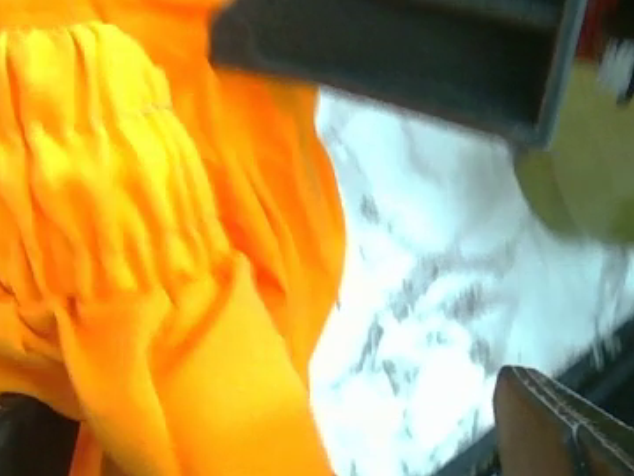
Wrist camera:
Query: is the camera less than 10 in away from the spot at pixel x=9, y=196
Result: Yes.
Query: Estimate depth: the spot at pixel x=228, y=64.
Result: Somewhere near 6.9 in.
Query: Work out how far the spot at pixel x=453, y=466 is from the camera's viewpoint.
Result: The spot at pixel x=453, y=466 sits about 14.0 in away.
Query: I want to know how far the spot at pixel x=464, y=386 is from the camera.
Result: It's about 14.5 in away.
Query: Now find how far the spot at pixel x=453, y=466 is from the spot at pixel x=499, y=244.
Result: approx 4.7 in
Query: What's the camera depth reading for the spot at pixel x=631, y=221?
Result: About 15.3 in.
